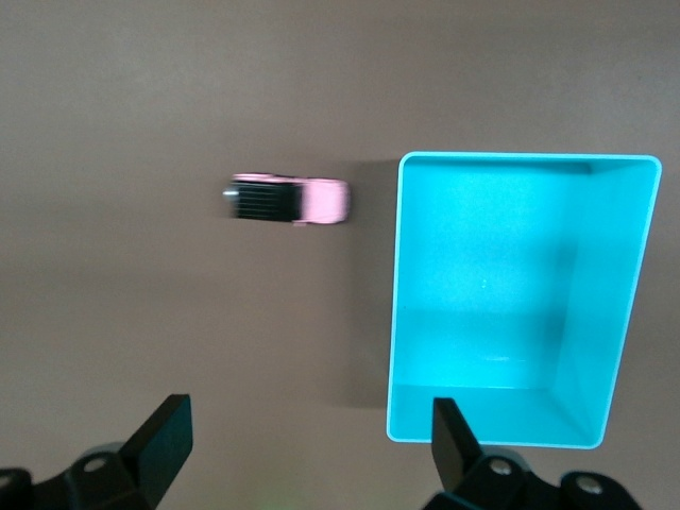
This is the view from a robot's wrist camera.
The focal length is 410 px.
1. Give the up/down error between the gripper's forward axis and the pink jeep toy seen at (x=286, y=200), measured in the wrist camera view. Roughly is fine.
Up 3 inches
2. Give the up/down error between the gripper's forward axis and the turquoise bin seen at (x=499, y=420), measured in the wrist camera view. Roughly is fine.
Down 7 inches
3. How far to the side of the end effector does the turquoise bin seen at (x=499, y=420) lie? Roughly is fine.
Right 8 inches
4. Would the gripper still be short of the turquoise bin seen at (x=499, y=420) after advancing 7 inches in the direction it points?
Yes
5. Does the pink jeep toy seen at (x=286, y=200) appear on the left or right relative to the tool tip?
Left
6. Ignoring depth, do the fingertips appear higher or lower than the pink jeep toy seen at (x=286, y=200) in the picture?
Lower
